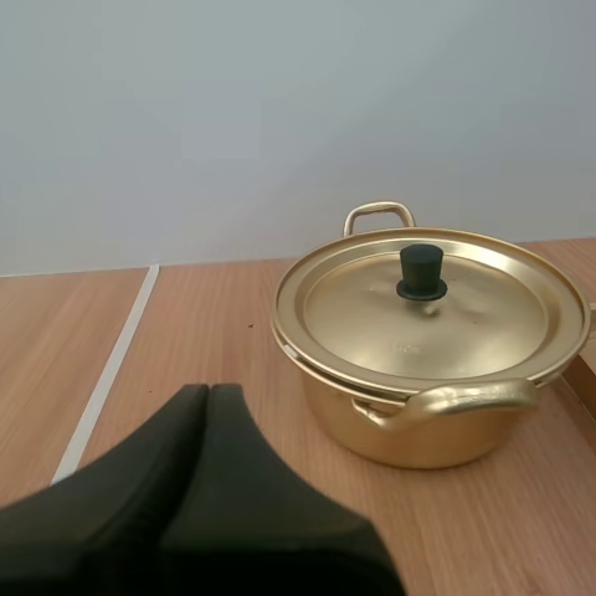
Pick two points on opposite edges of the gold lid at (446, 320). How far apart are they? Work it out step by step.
Physical size ≈ 16.6 cm
Endpoints: (293, 266), (566, 363)
Size in the image = √((566 − 293)² + (363 − 266)²) = 290 px
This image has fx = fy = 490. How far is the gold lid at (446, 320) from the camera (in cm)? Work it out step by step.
Depth = focal length × physical size / size in the image = 490 × 16.6 / 290 = 28.0 cm
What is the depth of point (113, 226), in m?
0.480
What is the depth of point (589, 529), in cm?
22.8
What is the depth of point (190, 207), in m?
0.468
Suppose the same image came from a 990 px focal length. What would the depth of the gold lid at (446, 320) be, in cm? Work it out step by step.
Depth = focal length × physical size / size in the image = 990 × 16.6 / 290 = 56.7 cm
